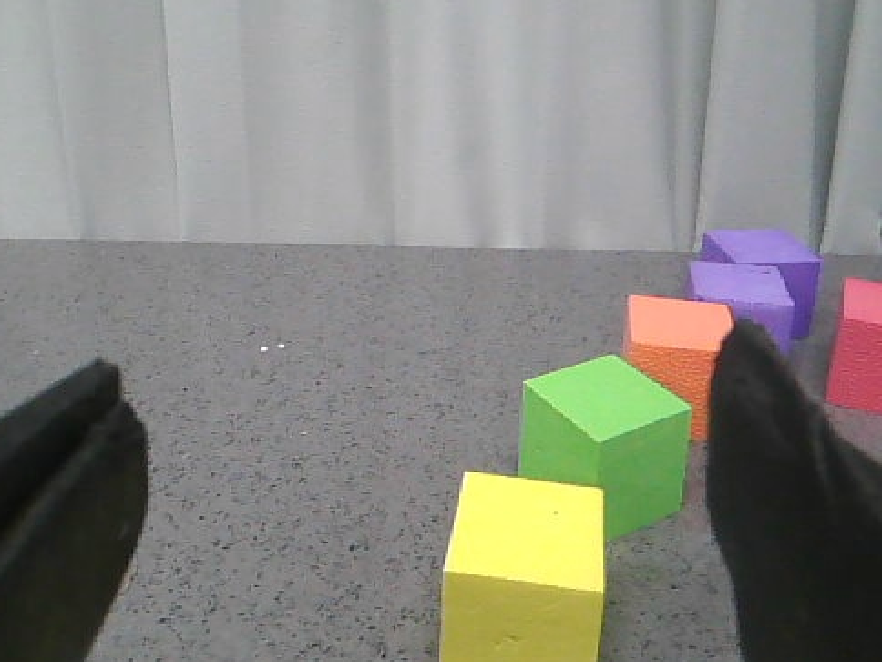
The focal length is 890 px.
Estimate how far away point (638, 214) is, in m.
0.769
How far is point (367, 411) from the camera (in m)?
0.541
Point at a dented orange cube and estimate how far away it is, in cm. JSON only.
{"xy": [673, 340], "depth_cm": 50.5}
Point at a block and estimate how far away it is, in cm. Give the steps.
Location: (523, 588)
Edges: (444, 582), (601, 601)
Apparent span = sqrt((601 - 444)^2 + (601 - 582)^2) = 158 px
True span ≈ 5.8 cm
Depth = focal length * true span / apparent span = 890 * 5.8 / 158 = 32.7 cm
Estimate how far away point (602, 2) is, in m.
0.706
